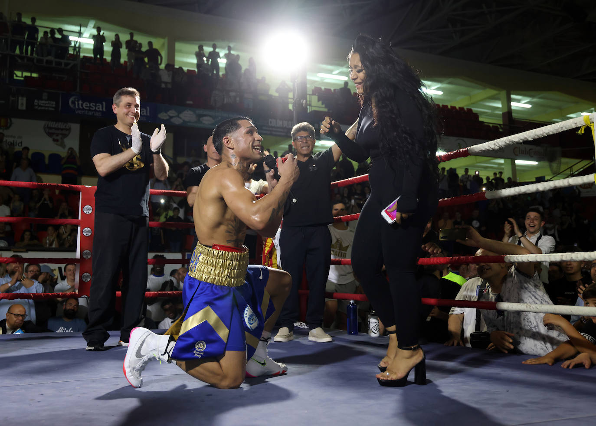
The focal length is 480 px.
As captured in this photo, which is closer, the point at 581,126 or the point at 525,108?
the point at 581,126

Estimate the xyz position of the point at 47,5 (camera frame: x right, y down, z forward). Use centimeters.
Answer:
(-579, -480, 1098)

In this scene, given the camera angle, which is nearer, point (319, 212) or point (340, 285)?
point (319, 212)

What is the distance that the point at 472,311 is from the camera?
2.90 metres

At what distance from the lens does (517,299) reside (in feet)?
7.71

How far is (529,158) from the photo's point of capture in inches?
599

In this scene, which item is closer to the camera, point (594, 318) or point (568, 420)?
point (568, 420)

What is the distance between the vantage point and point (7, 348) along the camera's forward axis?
244 cm

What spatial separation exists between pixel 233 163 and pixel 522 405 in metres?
1.27

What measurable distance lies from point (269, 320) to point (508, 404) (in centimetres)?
95

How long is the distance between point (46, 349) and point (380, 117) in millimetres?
2019

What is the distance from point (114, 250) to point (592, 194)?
44.9ft

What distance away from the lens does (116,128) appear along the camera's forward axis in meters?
2.66

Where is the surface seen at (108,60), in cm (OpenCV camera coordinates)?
(-513, -414, 1287)

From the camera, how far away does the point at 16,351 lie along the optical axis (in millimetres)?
2359

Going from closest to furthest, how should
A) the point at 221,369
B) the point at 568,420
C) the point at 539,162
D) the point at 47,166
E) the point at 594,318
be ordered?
the point at 568,420 → the point at 221,369 → the point at 594,318 → the point at 47,166 → the point at 539,162

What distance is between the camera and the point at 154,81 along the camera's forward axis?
1065 centimetres

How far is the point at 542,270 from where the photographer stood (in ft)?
14.8

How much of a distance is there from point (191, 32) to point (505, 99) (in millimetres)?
10763

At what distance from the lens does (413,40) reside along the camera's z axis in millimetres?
15281

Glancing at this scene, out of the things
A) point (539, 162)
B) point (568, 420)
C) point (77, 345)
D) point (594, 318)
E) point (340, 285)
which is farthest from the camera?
point (539, 162)

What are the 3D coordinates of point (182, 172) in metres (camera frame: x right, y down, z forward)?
(-2.37, -0.83, 9.76)

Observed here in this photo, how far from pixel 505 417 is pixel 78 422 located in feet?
3.67
